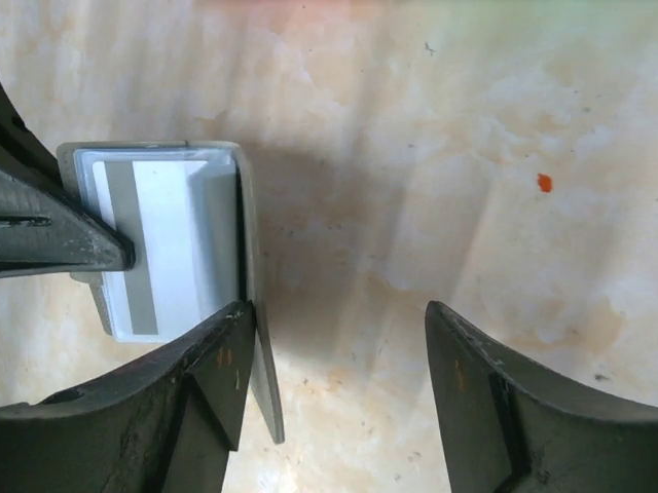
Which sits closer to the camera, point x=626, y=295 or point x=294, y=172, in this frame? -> point x=626, y=295
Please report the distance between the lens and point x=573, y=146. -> Roughly 0.15 metres from the viewpoint.
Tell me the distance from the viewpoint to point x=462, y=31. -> About 0.18 metres.
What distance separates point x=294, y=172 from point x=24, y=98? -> roughly 0.30 metres
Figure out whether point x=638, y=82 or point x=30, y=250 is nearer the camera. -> Pretty sure it's point x=638, y=82.
